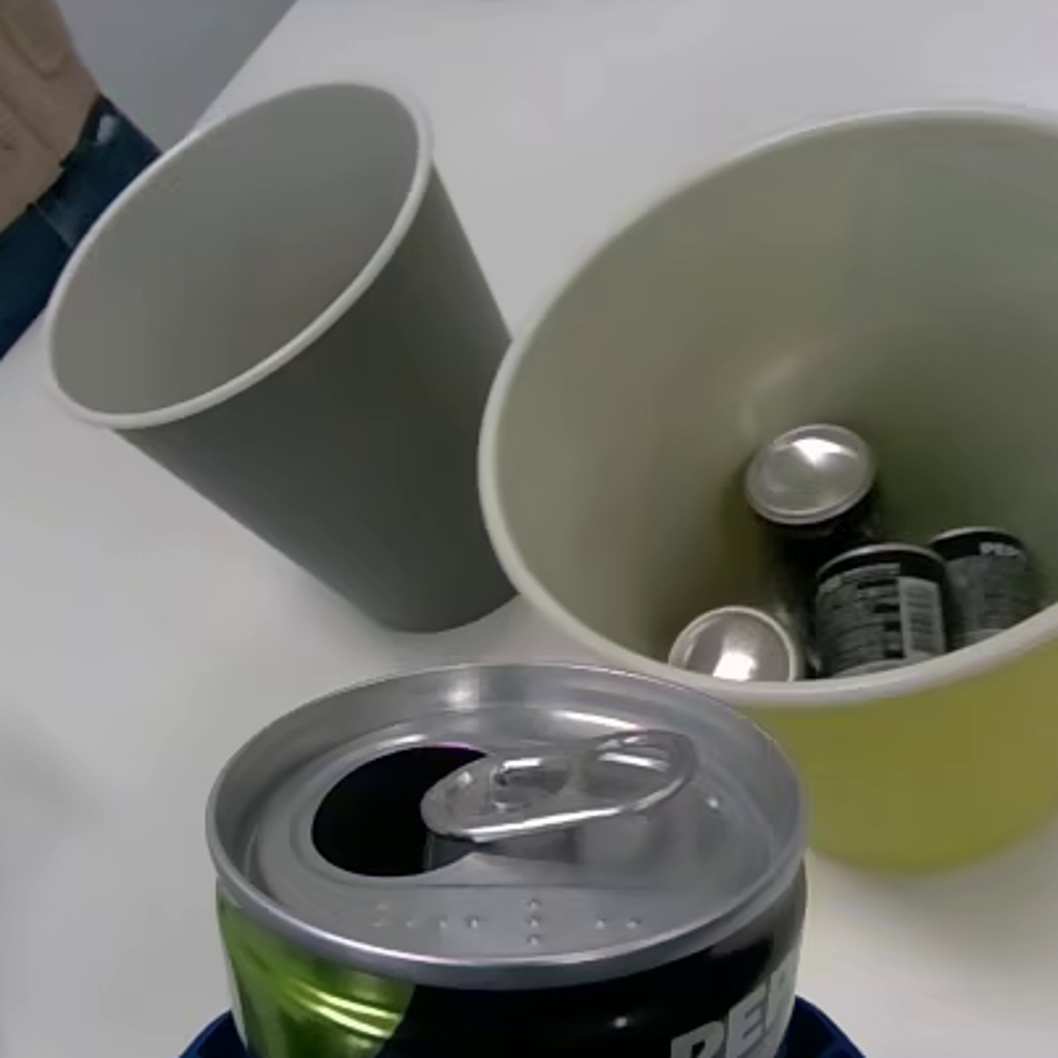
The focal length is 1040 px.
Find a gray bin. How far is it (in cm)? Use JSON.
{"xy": [325, 472], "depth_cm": 46.1}
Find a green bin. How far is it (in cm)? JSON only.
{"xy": [1022, 735], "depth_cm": 29.0}
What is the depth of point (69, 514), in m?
0.812
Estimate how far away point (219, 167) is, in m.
0.526
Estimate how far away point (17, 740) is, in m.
0.713
